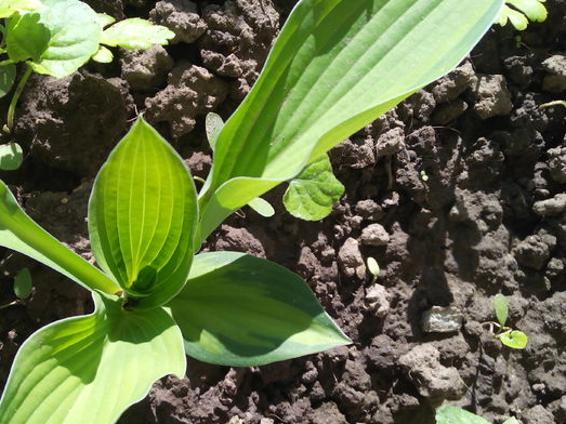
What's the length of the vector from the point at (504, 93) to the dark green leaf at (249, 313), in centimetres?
About 22.9cm.
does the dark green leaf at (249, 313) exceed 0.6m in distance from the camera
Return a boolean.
False
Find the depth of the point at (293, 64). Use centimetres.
About 38.0cm.
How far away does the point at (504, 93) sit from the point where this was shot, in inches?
About 20.4in.
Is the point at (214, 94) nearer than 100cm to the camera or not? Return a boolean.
True
